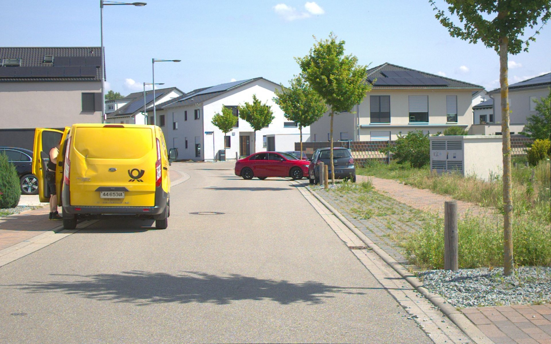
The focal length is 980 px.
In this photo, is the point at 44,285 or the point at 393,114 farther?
the point at 393,114

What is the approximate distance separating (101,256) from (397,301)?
5.61 metres

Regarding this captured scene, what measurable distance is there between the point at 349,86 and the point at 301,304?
25097 mm

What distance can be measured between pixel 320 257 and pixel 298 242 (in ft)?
8.16

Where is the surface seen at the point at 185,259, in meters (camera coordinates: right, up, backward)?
(-1.26, -1.29, -14.11)

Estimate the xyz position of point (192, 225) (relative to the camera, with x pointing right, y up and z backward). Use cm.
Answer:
(-162, -113, -1958)

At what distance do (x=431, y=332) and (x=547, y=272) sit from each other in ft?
9.04

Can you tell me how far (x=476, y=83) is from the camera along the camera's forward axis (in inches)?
3050

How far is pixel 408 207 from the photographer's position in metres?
23.7

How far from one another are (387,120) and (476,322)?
2645 inches

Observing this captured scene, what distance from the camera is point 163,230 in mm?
18716

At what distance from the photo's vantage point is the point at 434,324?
886cm

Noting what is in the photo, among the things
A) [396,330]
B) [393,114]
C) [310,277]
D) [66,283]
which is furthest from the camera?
[393,114]

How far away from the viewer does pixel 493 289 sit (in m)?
10.4

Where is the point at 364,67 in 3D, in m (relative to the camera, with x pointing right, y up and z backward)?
(3.27, 3.65, -35.63)

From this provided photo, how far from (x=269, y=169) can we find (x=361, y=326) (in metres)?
40.1

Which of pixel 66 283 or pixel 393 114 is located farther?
pixel 393 114

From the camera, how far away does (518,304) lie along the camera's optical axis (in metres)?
9.59

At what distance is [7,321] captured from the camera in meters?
8.80

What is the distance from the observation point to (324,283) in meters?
11.5

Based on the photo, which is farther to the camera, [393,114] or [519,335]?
[393,114]

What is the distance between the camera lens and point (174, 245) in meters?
15.9

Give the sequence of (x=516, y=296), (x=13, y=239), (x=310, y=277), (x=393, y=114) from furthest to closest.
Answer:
(x=393, y=114), (x=13, y=239), (x=310, y=277), (x=516, y=296)
